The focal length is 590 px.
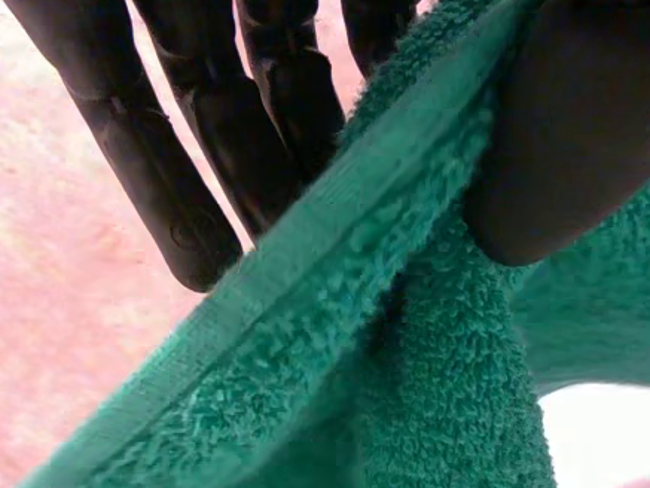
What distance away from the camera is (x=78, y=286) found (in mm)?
589

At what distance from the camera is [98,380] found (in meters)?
0.58

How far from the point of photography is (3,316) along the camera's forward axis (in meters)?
0.57

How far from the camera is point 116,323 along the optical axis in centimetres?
59.1

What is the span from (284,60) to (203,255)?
53 mm

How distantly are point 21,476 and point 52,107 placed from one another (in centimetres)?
36.0

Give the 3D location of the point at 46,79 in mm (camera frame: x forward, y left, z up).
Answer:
(607, 276, 163)

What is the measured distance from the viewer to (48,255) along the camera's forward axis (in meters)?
0.59

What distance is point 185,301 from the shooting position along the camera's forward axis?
606mm

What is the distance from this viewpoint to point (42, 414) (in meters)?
0.57

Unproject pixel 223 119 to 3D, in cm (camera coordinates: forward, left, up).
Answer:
(13.5, 2.2, 2.8)

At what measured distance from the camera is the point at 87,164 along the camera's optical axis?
0.60 meters

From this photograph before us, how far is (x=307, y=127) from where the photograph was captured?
0.14 m

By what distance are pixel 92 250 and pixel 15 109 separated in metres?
0.16

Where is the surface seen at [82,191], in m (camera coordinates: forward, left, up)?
(0.600, 0.241, 0.052)
